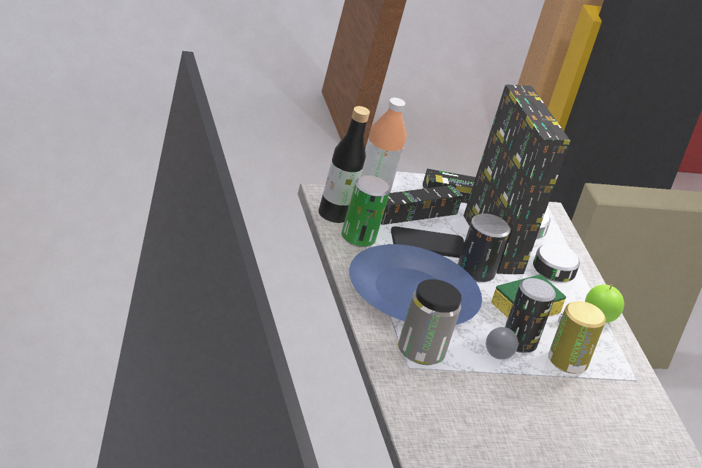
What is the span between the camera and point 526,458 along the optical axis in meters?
2.94

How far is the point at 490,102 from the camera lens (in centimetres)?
598.4

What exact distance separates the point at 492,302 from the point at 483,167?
0.29 m

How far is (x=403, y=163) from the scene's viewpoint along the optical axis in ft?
18.09

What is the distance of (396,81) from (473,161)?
48.9 centimetres

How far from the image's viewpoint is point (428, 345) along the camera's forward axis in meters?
3.05

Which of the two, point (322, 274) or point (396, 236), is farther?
point (322, 274)

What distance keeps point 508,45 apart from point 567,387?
133.17 inches

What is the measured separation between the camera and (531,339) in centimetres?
316.1

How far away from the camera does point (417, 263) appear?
3324 millimetres

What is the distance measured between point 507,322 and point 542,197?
0.865ft

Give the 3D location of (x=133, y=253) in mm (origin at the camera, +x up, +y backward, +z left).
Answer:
(-52, -4788, 579)

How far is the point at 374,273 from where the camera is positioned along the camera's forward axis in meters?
3.27

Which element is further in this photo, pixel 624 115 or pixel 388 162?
pixel 624 115

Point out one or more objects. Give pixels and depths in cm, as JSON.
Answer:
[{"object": "bottle", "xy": [344, 169], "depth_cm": 333.0}, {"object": "ball", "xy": [502, 343], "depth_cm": 311.1}]

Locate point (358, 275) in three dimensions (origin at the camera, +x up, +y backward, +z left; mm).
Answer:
(-74, -3235, -14)

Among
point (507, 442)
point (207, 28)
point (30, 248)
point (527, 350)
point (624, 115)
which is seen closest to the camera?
point (507, 442)

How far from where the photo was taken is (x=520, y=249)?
3.35 m
